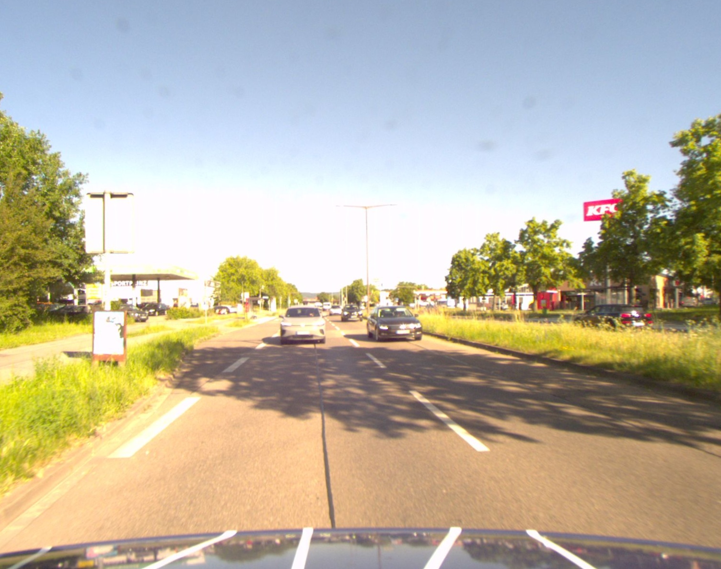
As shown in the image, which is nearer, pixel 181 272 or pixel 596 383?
pixel 596 383

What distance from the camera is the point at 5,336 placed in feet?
51.2

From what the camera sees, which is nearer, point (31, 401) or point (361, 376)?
point (31, 401)

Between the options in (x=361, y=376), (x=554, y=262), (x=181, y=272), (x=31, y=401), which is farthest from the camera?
(x=554, y=262)

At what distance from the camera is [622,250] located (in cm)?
3857

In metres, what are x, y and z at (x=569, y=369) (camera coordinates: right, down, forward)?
(4.41, 1.85, 9.94)

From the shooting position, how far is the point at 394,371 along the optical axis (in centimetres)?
1068

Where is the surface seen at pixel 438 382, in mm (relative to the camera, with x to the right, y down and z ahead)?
(1550, 2050, 9198)

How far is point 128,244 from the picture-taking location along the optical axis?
8516mm

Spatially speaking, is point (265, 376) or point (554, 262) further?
point (554, 262)

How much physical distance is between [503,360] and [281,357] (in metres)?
6.55

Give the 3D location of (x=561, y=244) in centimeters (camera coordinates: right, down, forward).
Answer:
(2225, -440, 5319)

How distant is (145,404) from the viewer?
6.65m

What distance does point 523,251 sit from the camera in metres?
55.0

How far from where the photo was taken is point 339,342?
19405 millimetres

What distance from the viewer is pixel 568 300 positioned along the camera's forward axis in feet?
225

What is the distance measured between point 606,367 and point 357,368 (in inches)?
214

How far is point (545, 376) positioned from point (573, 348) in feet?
9.53

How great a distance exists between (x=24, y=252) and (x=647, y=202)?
1744 inches

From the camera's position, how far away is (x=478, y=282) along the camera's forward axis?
65294 mm

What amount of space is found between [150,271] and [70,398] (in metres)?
44.0

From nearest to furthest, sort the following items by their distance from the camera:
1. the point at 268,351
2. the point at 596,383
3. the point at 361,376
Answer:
the point at 596,383, the point at 361,376, the point at 268,351

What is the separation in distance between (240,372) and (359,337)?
450 inches
